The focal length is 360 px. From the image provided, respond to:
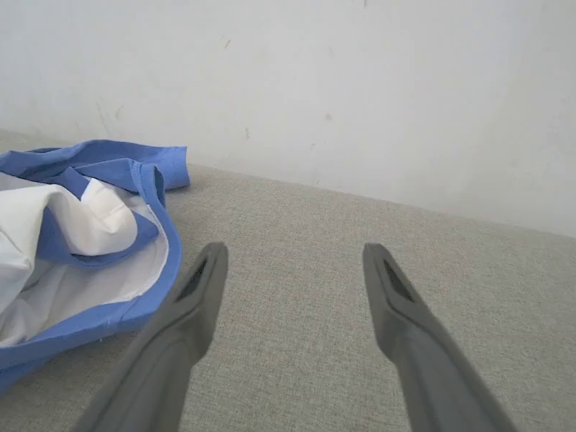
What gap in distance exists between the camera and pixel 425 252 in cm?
32.9

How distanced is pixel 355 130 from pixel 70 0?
456 mm

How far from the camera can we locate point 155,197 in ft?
0.876

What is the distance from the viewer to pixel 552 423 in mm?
204

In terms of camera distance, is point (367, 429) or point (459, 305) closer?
point (367, 429)

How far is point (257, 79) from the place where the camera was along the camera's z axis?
1.666 ft

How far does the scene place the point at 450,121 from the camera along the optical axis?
18.61 inches

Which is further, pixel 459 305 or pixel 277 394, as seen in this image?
pixel 459 305

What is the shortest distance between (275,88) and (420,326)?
1.576 feet

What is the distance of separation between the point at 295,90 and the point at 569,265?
0.386 meters

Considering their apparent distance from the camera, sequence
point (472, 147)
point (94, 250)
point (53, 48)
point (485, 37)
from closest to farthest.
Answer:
point (94, 250)
point (485, 37)
point (472, 147)
point (53, 48)

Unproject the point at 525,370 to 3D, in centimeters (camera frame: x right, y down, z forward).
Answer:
(15.7, 10.3, 23.2)

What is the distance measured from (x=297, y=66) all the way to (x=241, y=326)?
37.1 centimetres

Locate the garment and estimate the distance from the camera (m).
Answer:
(10, 265), 0.188 m

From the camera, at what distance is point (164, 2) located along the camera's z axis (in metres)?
0.478

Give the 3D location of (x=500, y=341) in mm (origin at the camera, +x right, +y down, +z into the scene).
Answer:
(150, 90, 250)

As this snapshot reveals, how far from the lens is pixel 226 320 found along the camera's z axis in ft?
0.792

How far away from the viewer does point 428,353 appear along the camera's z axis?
0.233ft
